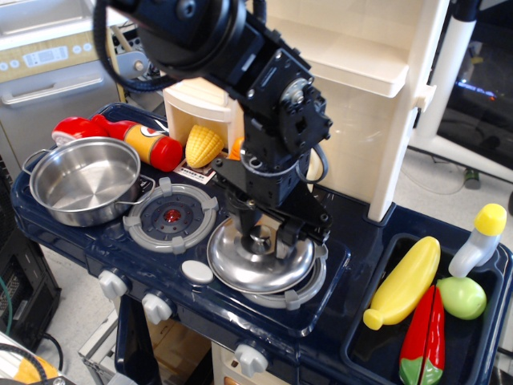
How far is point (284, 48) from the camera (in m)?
0.233
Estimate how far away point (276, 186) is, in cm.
32.7
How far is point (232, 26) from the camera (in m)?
0.191
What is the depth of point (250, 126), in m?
0.298
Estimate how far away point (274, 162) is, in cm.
30.6
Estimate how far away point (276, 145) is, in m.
0.294
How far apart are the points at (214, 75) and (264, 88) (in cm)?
3.1
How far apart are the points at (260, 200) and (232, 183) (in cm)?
2.8
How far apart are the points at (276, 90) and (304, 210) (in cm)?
12.0
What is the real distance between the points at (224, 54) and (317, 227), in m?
0.186
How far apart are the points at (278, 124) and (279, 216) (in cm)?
9.9
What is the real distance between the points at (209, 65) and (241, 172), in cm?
17.6
